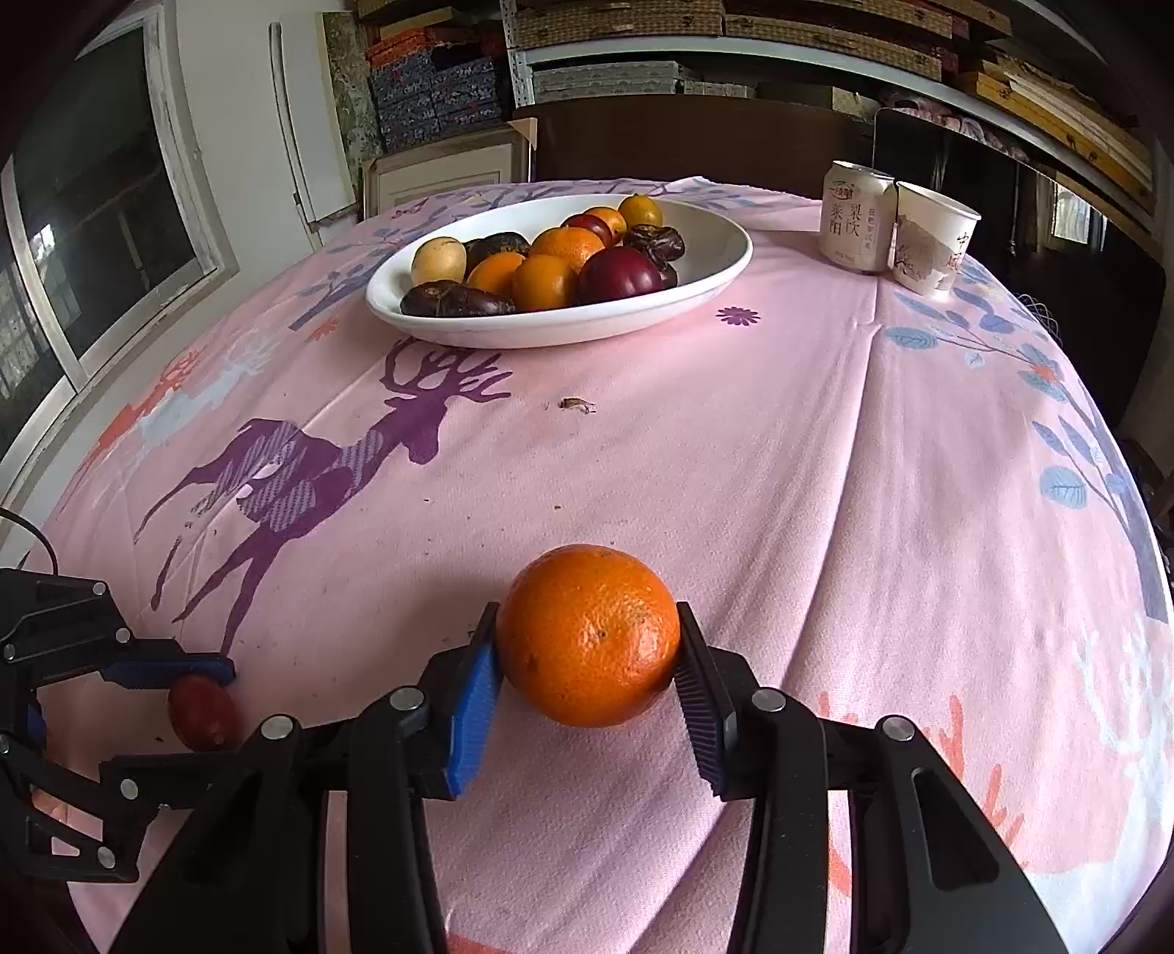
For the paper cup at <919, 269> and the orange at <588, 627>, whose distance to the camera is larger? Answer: Looks like the paper cup.
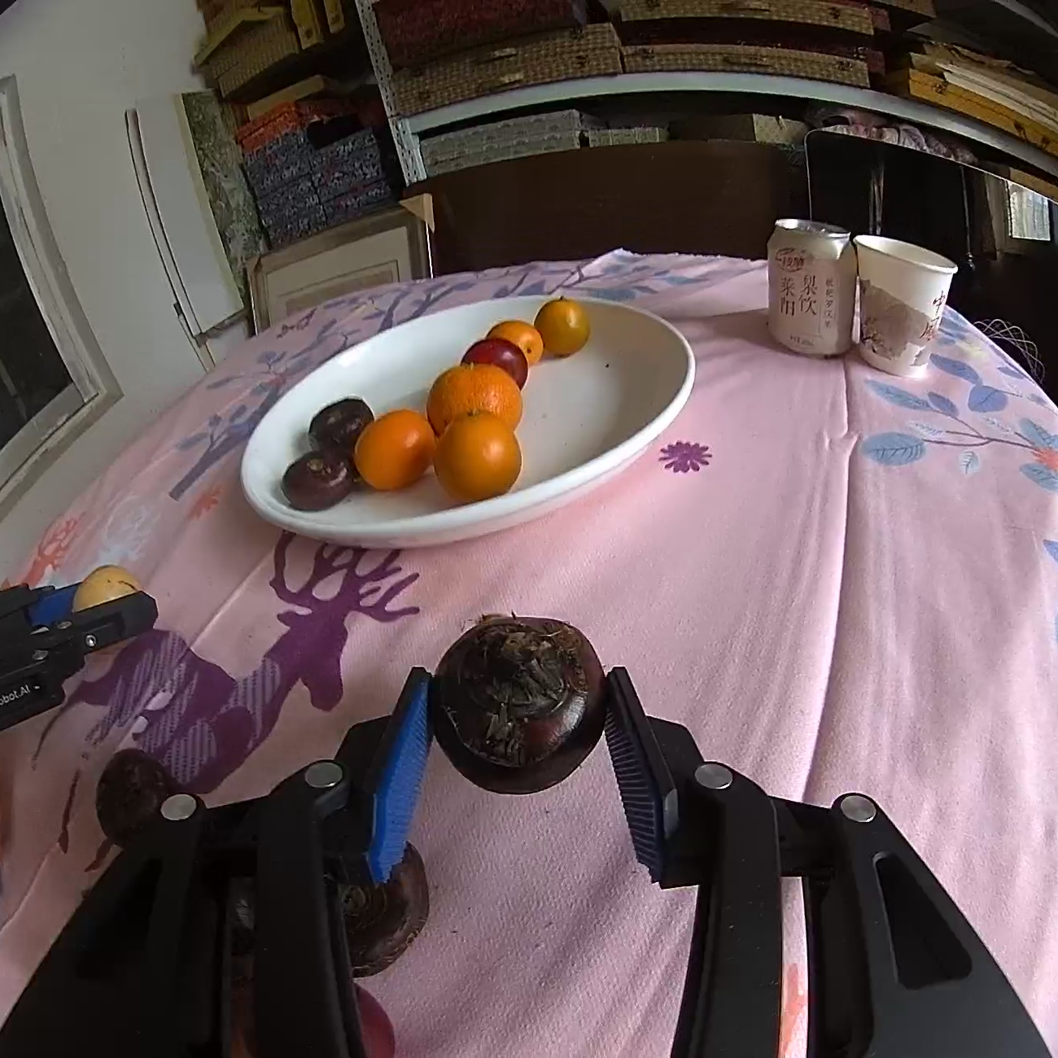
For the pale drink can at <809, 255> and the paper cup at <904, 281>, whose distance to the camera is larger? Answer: Looks like the pale drink can.
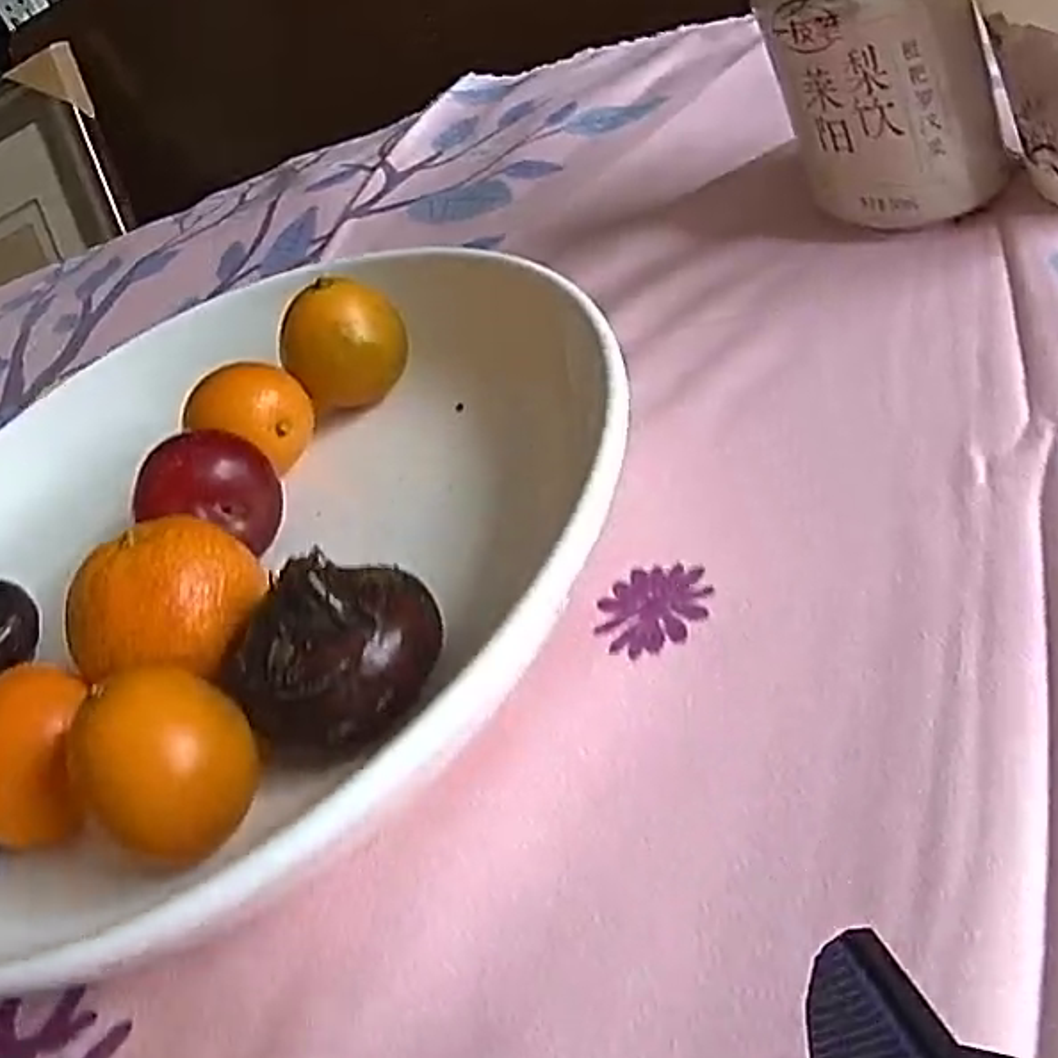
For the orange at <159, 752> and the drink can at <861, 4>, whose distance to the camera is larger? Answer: Looks like the drink can.
